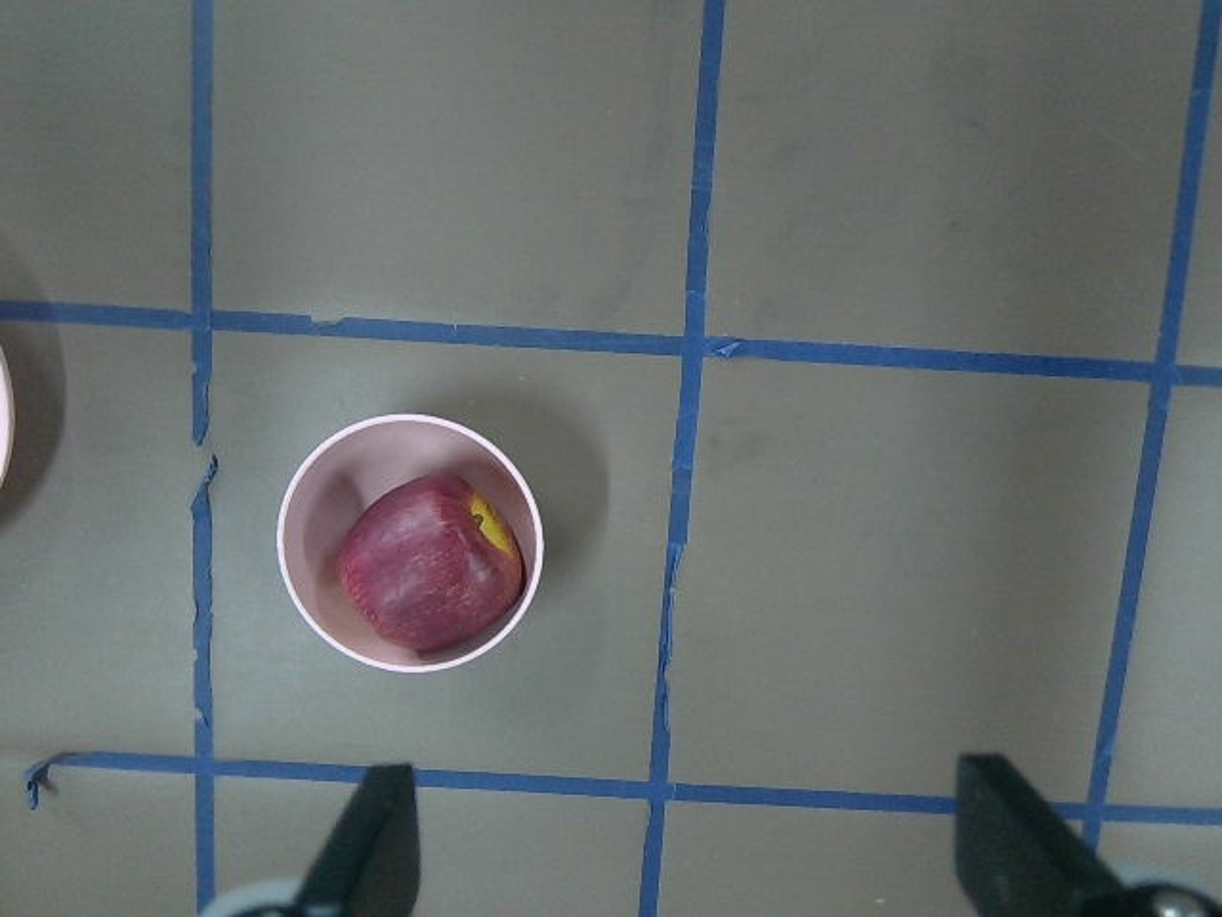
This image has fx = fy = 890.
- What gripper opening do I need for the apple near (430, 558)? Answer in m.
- roughly 0.073 m
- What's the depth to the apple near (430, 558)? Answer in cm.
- roughly 38.5 cm
